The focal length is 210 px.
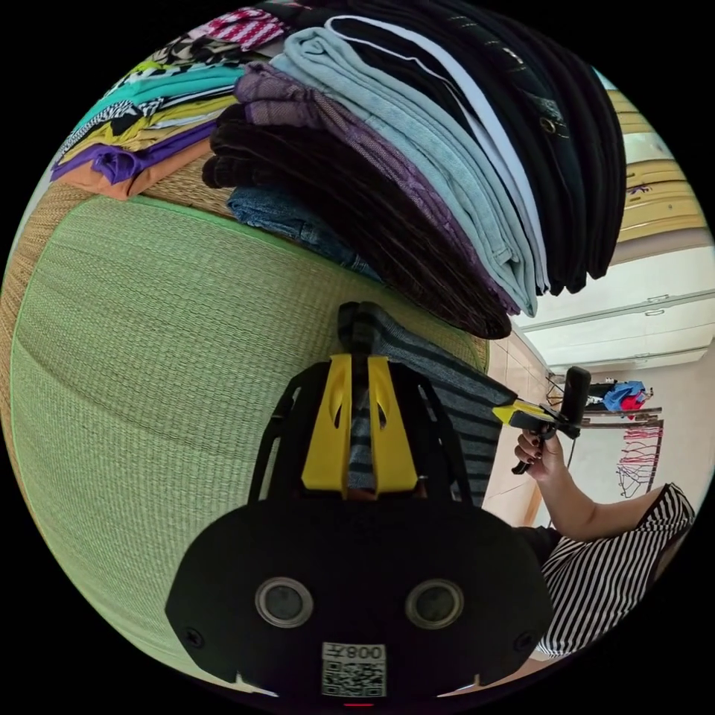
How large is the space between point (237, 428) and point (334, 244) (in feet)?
0.60

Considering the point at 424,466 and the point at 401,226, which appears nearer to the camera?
the point at 424,466

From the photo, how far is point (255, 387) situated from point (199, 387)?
0.05 m

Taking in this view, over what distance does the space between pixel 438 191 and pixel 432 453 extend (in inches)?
7.27

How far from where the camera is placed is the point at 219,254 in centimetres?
14.7

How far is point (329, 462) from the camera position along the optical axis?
6.8 cm

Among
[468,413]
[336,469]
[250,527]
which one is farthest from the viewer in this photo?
[468,413]

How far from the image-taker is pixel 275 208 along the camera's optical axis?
0.450ft

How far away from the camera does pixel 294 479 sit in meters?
0.06

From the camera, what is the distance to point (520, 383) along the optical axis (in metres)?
1.88

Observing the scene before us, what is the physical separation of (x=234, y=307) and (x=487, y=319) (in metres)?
0.28

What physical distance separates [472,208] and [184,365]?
0.27 m

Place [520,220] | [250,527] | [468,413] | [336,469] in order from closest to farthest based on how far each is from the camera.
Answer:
1. [250,527]
2. [336,469]
3. [520,220]
4. [468,413]

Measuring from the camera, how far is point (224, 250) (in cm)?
14.9

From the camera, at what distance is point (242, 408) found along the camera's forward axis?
0.16m

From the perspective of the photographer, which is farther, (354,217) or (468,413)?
(468,413)

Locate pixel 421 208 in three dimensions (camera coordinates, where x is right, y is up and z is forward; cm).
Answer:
(4.6, 12.3, 13.4)

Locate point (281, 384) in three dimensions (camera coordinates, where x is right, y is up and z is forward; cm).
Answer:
(-7.1, -1.7, 17.5)

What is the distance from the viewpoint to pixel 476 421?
0.26 meters

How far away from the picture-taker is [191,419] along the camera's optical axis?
0.14 meters

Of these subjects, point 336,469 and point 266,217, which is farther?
point 266,217

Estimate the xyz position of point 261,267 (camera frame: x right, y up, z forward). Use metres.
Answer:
(-0.092, 0.089, 0.165)

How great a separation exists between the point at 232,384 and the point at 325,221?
0.15m
